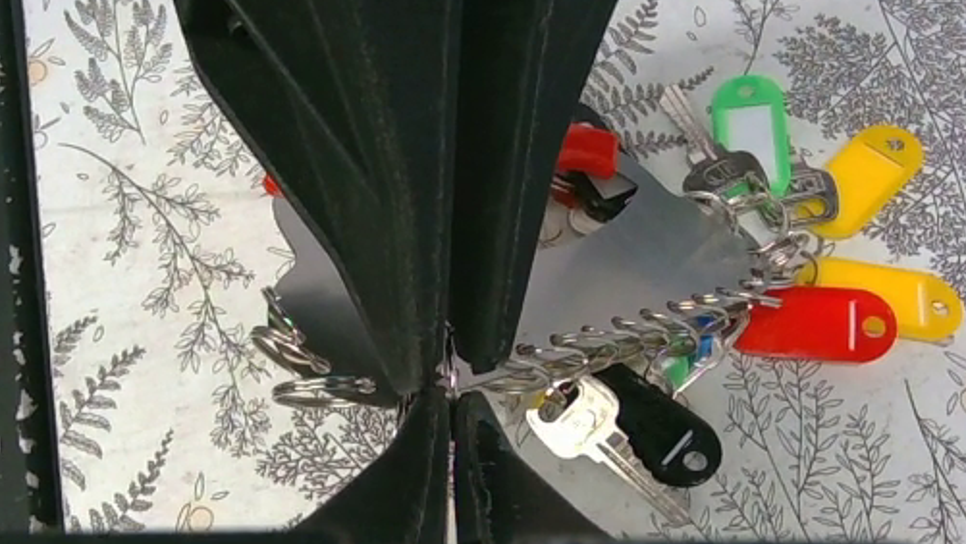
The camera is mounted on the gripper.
<question>To check whether a tray fits between them, you run a ruler from the red tag near (822, 325) toward the black-tagged key near (671, 440). Which way in the picture does it point, right or left?</question>
<answer>left</answer>
<question>If tape were laid horizontally from the left edge of the picture, which would it reach using less tape, the red tag near (822, 325) or the black-tagged key near (671, 440)?</question>
<answer>the black-tagged key</answer>
